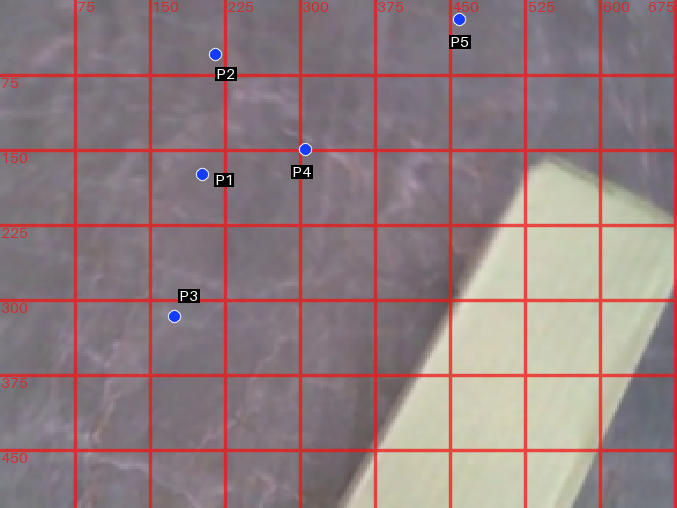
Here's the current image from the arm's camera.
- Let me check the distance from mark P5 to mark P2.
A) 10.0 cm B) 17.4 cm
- A
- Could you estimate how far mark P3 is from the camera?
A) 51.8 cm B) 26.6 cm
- B
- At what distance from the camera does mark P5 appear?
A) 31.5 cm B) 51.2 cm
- A
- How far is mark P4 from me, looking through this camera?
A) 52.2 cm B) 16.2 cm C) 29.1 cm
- C
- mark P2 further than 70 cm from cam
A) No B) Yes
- A
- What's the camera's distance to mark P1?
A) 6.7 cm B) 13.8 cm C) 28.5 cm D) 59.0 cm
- C
